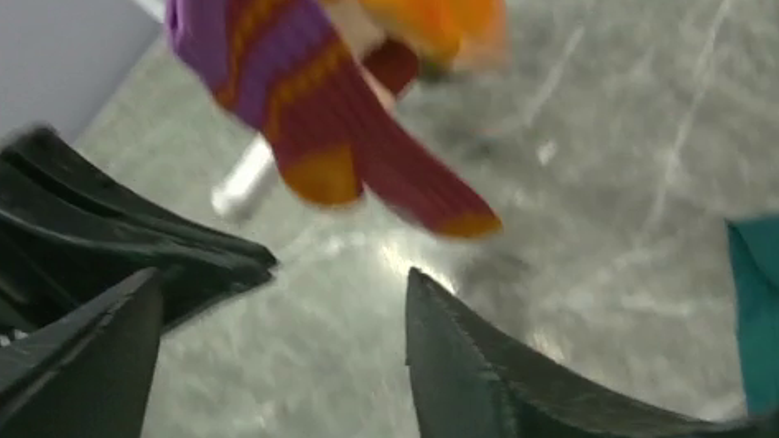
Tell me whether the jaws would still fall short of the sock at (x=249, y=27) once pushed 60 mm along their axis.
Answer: yep
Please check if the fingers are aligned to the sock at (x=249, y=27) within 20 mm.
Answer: nope
